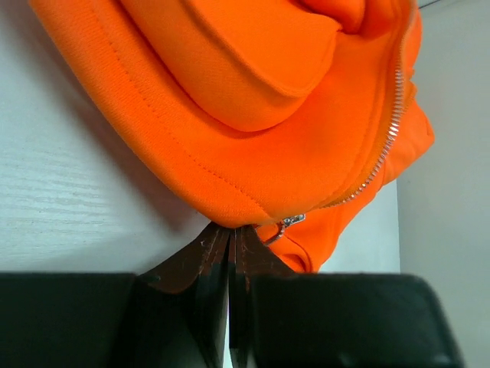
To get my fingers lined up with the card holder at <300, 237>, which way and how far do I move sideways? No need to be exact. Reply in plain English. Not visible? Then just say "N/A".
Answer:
N/A
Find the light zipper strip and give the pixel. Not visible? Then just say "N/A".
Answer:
<396, 115>
